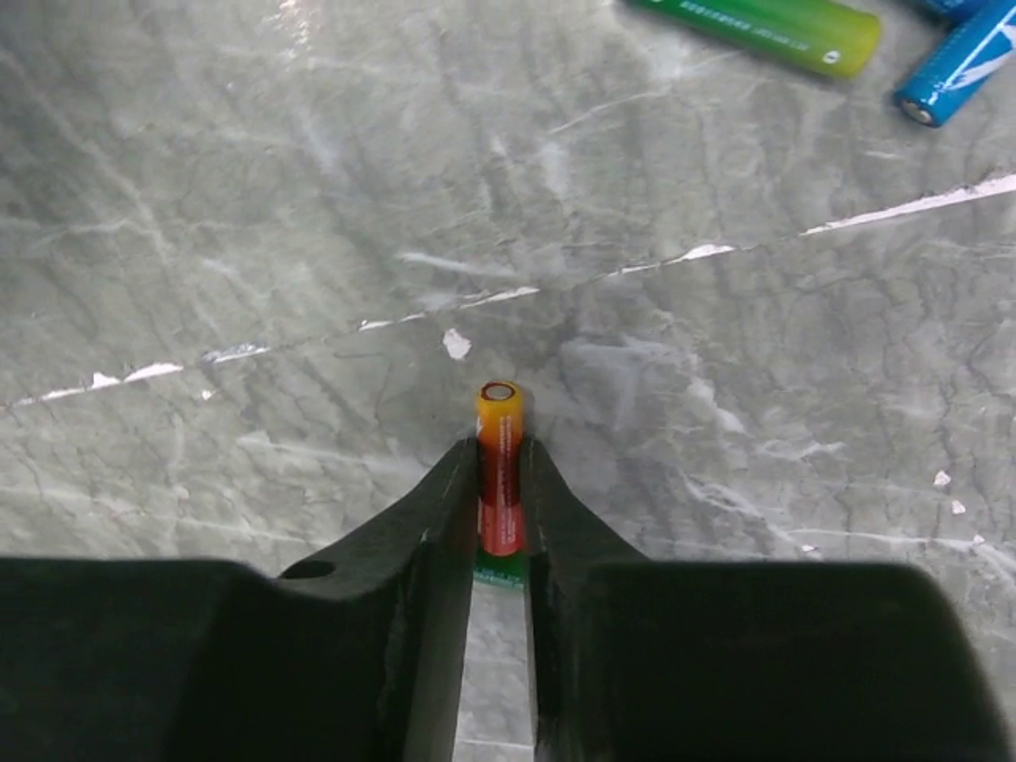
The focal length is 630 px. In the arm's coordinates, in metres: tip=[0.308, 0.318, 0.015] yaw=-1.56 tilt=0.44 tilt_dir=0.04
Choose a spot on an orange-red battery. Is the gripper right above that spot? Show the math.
Orange-red battery: at (499, 400)
Spot straight below the gripper: (497, 454)
Gap right in the image ~ 0.001 m
Gap up in the image ~ 0.016 m
Image right, in the arm's axes = (cos(yaw), sin(yaw)) = (cos(-1.56), sin(-1.56)) = (0.011, -1.000)
Image up, in the arm's axes = (-sin(yaw), cos(yaw)) = (1.000, 0.011)
Move = gap right * image right + gap up * image up = 0.001 * (0.011, -1.000) + 0.016 * (1.000, 0.011) = (0.016, -0.001) m
Goal = tip + move = (0.308, 0.318) + (0.016, -0.001) = (0.324, 0.317) m
Distance to move = sqrt(0.016**2 + (-0.001)**2) = 0.016 m
Lined up (within 0.02 m)? 0.016 < 0.02, so yes
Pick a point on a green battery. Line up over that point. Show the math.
Green battery: at (819, 35)
Spot straight below the gripper: (497, 454)
Gap right in the image ~ 0.056 m
Gap up in the image ~ 0.087 m
Image right, in the arm's axes = (cos(yaw), sin(yaw)) = (cos(-1.56), sin(-1.56)) = (0.011, -1.000)
Image up, in the arm's axes = (-sin(yaw), cos(yaw)) = (1.000, 0.011)
Move = gap right * image right + gap up * image up = 0.056 * (0.011, -1.000) + 0.087 * (1.000, 0.011) = (0.088, -0.055) m
Goal = tip + move = (0.308, 0.318) + (0.088, -0.055) = (0.396, 0.263) m
Distance to move = sqrt(0.088**2 + (-0.055)**2) = 0.104 m
Lined up already (within 0.02 m)? 0.104 >= 0.02, so no
